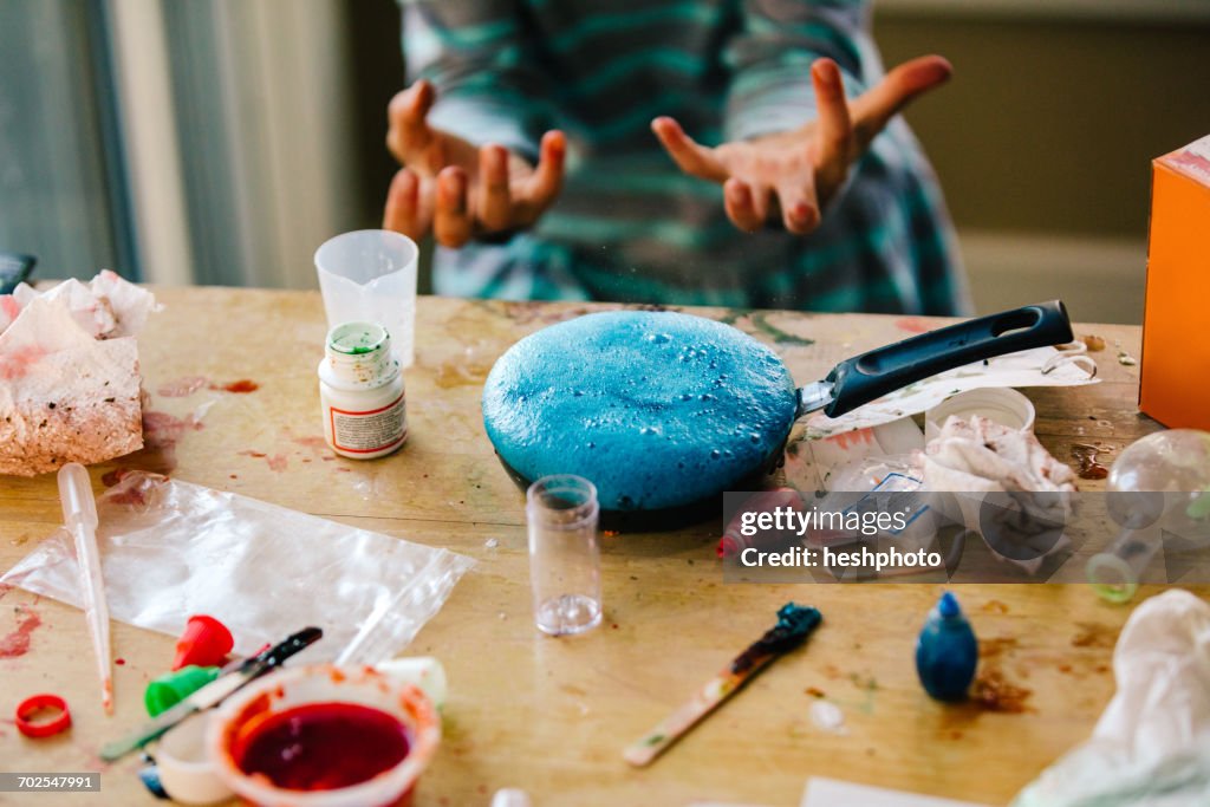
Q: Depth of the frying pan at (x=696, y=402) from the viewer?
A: About 79.5 centimetres.
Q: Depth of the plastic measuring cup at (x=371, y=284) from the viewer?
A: About 90.9 centimetres.
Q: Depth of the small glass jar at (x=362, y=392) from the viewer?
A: About 83.6 centimetres.
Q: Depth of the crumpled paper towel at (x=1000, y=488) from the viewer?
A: About 77.0 centimetres.
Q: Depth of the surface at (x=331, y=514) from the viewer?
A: About 82.0 centimetres.
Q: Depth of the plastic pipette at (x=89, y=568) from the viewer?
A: About 77.5 centimetres.
